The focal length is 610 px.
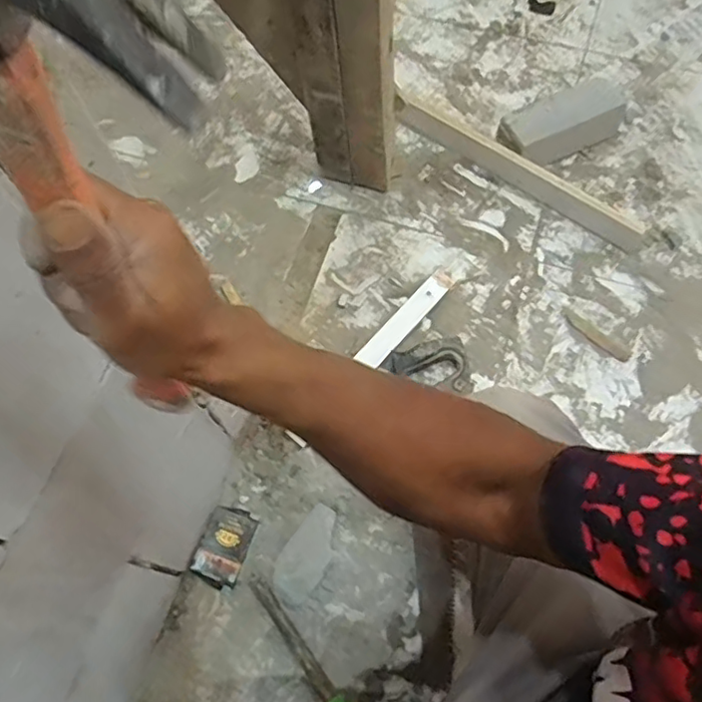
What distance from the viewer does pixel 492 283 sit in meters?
0.982

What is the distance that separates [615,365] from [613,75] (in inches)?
22.67

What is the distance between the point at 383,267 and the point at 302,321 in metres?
0.161

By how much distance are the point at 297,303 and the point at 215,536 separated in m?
0.373

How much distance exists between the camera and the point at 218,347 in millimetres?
298

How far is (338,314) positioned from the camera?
969 millimetres

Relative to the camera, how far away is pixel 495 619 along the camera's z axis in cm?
53.8

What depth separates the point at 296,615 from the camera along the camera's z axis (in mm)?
795

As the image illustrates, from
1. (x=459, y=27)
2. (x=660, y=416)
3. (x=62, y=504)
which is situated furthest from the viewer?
(x=459, y=27)

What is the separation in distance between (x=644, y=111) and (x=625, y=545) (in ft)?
3.370

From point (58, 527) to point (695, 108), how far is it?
1188 mm

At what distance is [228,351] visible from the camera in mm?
302

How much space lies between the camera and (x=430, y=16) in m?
1.217

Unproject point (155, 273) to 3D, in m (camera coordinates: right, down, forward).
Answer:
(-0.082, -0.033, 0.259)

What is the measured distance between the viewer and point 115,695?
2.223 feet

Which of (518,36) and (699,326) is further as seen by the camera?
(518,36)

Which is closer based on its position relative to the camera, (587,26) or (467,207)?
(467,207)

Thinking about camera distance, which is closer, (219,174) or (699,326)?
(699,326)

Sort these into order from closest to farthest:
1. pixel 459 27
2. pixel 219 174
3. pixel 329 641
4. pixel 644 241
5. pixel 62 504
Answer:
pixel 62 504, pixel 329 641, pixel 644 241, pixel 219 174, pixel 459 27

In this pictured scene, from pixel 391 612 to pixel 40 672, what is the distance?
1.381ft

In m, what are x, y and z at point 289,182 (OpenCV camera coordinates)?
(-0.107, -0.294, 1.075)

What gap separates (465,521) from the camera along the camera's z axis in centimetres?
37.8

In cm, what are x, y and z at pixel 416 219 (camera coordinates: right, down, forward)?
(11.0, -22.0, 103.3)
